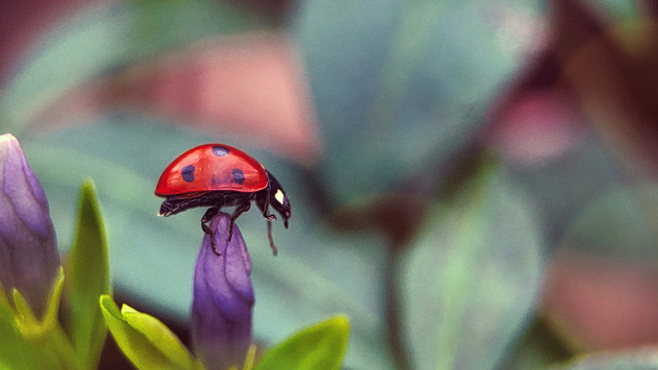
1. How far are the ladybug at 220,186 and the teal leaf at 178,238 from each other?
1.0 inches.
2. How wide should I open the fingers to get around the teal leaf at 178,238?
0.6 inches.
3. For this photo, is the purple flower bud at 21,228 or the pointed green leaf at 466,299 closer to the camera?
The purple flower bud.
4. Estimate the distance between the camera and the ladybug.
2.5 inches.
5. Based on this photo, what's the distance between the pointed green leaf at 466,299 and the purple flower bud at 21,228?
1.6 inches.
